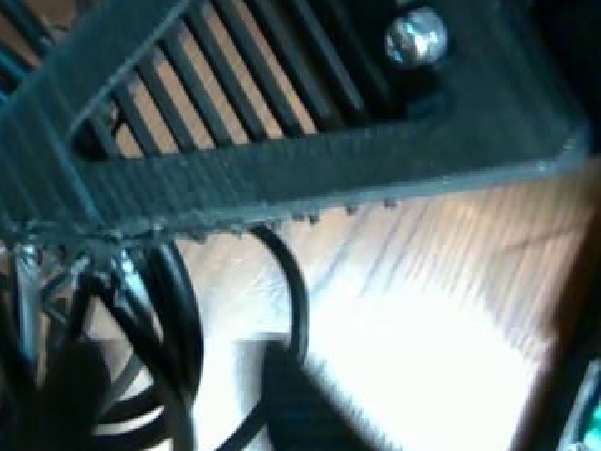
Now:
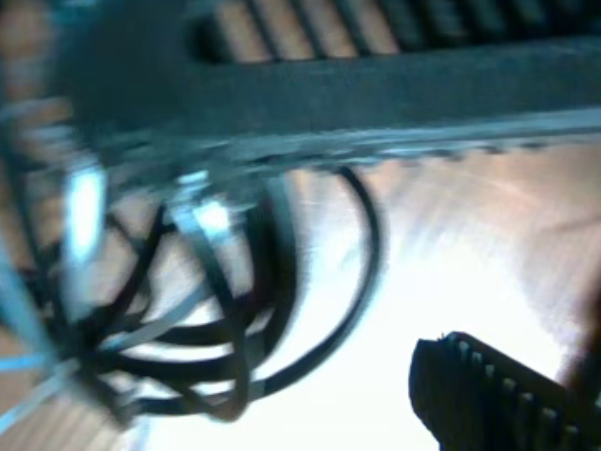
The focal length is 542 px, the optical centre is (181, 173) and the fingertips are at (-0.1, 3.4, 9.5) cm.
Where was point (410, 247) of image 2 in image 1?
[373, 276]
